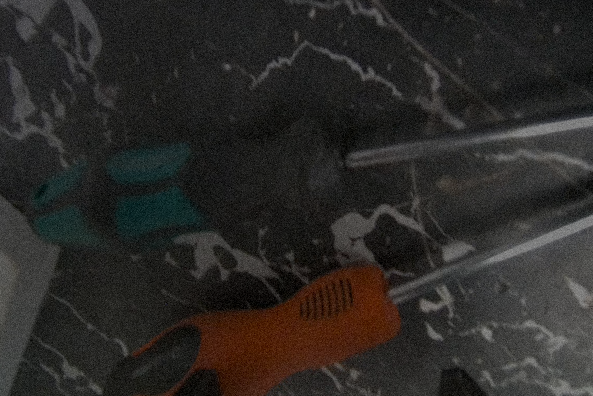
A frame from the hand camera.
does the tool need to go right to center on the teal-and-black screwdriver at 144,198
no
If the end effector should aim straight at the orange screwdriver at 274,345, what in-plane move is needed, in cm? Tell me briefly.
Jog 1.5 cm left and 0.9 cm up.
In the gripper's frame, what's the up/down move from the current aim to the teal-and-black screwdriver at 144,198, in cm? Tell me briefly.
You need 4.7 cm up.
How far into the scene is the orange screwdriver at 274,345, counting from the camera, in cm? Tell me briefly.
9.6 cm, roughly.
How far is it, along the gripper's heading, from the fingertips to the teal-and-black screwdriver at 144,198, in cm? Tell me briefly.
1.5 cm ahead.
